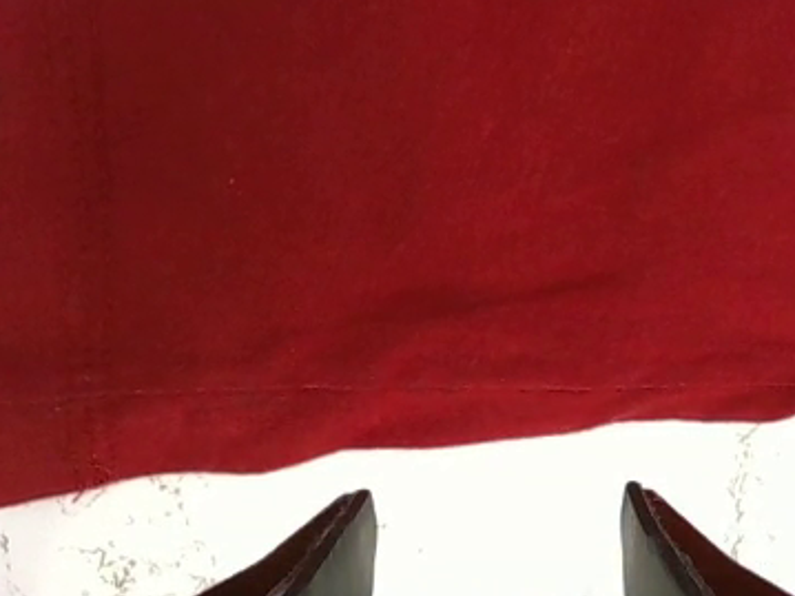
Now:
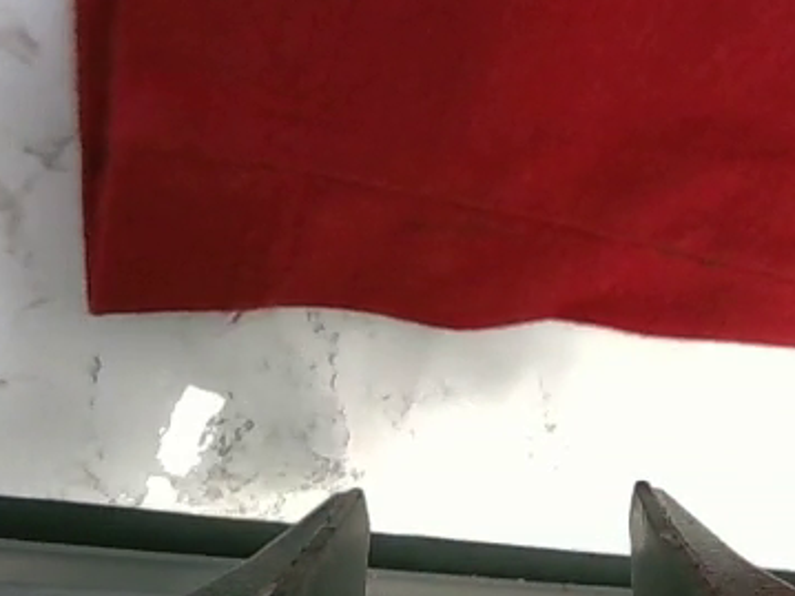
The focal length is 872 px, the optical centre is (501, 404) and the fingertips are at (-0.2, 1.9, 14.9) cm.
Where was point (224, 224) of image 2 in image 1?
[60, 437]
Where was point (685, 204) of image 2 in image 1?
[409, 355]
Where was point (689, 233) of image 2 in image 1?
[422, 374]
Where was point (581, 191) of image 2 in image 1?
[321, 363]
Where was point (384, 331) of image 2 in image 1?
[213, 481]
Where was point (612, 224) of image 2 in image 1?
[354, 380]
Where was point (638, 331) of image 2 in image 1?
[415, 446]
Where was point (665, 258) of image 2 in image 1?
[411, 393]
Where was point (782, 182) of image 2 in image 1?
[486, 323]
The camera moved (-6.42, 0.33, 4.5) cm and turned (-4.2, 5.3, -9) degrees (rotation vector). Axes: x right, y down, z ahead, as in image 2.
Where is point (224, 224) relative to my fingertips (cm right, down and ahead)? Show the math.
Match in image 1: (60, 437)
Lens distortion: small
With the camera's turn undone = (60, 437) rotated by (4.2, -5.3, 9) degrees = (-42, 293)
Parallax in x = -42 - 224 = -266 px
Pixels from centre = -42 - 501 = -543 px
Depth = (focal length * move right - pixels from centre * move ahead) / parallax = (872 * (-6.42) - (-543) * 4.5) / (-266) = (-5598.24 - (-2443.5)) / (-266) = -3154.74 / (-266) = 11.9 cm
Right of the camera = (x - centre x) * depth / focal length = (224 - 501) * 11.9 / 872 = -3.8 cm
Down from the camera = (y - centre y) * depth / focal length = (224 - 404) * 11.9 / 872 = -2.5 cm
From the fingertips = (right, down, depth) - fingertips = (-3.8, -2.5, 11.9) - (-0.2, 1.9, 14.9) = (-3.6, -4.4, -3.0) cm
Between the fingers? no
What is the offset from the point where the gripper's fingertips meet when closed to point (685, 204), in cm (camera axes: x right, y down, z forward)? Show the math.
Match in image 1: (409, 355)
Lens distortion: small
With the camera's turn undone = (409, 355) rotated by (4.2, -5.3, 9) degrees = (340, 269)
Parallax in x = 340 - 685 = -345 px
Pixels from centre = 340 - 501 = -161 px
Depth = (focal length * move right - pixels from centre * move ahead) / parallax = (872 * (-6.42) - (-161) * 4.5) / (-345) = (-5598.24 - (-724.5)) / (-345) = -4873.74 / (-345) = 14.1 cm
Right of the camera = (x - centre x) * depth / focal length = (685 - 501) * 14.1 / 872 = 3.0 cm
Down from the camera = (y - centre y) * depth / focal length = (204 - 404) * 14.1 / 872 = -3.2 cm
From the fingertips = (right, down, depth) - fingertips = (3.0, -3.2, 14.1) - (-0.2, 1.9, 14.9) = (3.2, -5.1, -0.8) cm
Between the fingers? no
